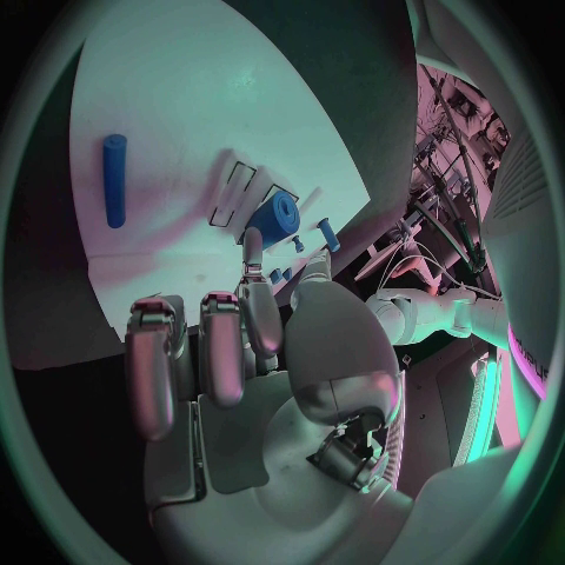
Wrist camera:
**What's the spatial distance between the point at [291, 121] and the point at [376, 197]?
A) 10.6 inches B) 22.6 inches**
A

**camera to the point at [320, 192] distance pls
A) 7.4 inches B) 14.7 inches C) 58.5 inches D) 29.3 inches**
A

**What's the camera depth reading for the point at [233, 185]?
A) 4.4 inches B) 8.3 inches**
A

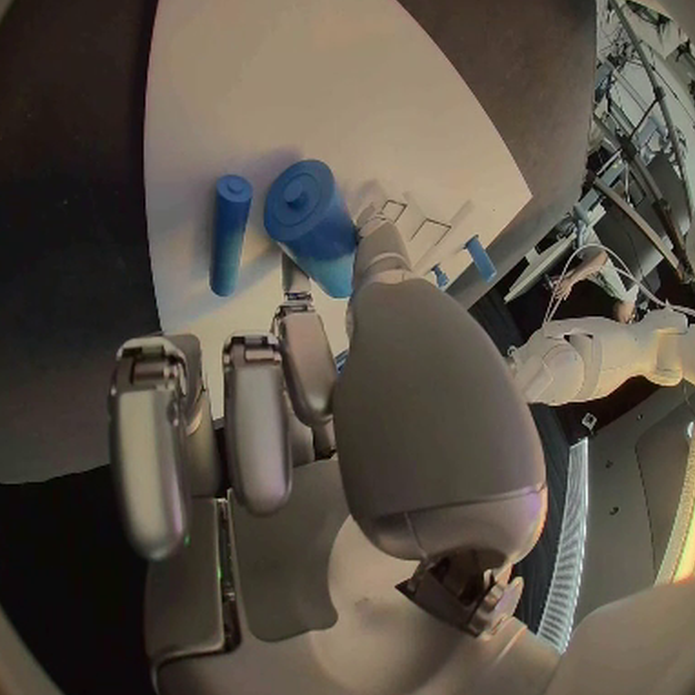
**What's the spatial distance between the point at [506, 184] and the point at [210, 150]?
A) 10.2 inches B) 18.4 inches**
A

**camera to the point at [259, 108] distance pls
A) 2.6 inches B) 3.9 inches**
A

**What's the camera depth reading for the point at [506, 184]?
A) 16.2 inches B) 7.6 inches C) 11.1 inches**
B

